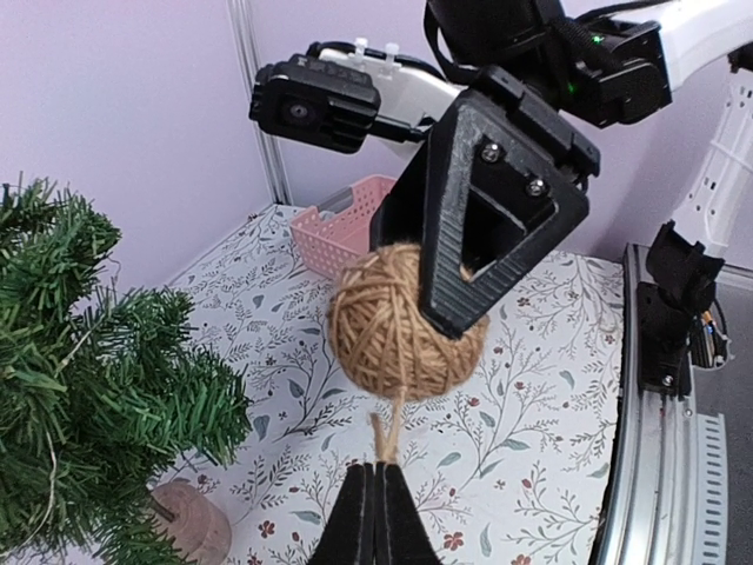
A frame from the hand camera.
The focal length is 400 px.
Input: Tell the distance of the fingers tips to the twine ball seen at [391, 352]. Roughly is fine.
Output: About 4 centimeters
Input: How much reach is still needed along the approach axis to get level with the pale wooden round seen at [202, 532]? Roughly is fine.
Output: About 9 centimeters
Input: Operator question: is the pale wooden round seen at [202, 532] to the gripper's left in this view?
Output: Yes
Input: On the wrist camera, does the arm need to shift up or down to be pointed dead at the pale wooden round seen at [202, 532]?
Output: Down
